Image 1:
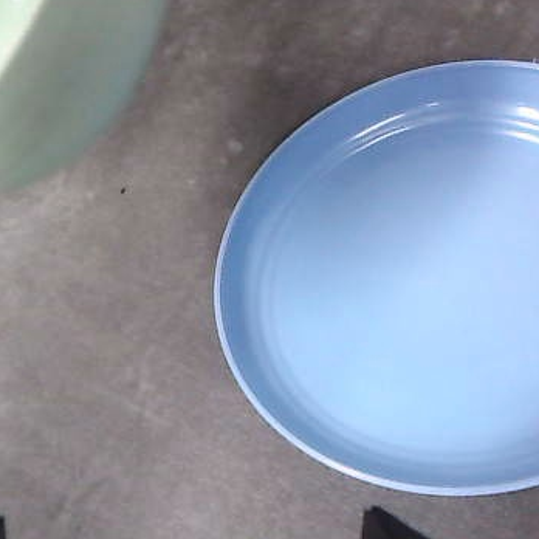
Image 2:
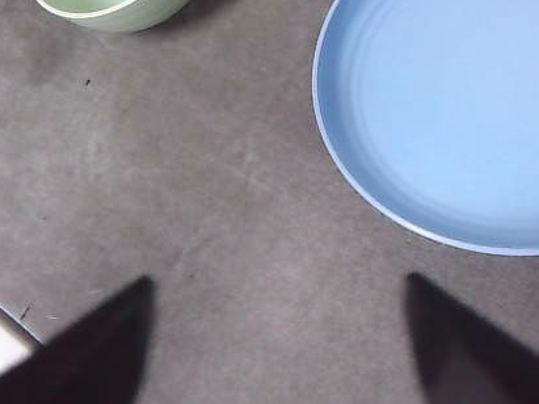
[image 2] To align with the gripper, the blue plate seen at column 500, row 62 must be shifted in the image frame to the left.
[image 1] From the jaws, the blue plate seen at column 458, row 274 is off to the right as seen in the photo.
